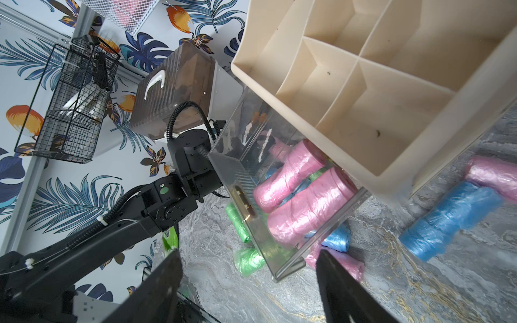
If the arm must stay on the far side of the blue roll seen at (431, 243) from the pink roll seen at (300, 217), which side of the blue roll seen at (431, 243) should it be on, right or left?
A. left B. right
B
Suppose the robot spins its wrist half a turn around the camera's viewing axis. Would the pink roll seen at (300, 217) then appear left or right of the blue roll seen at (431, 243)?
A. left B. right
B
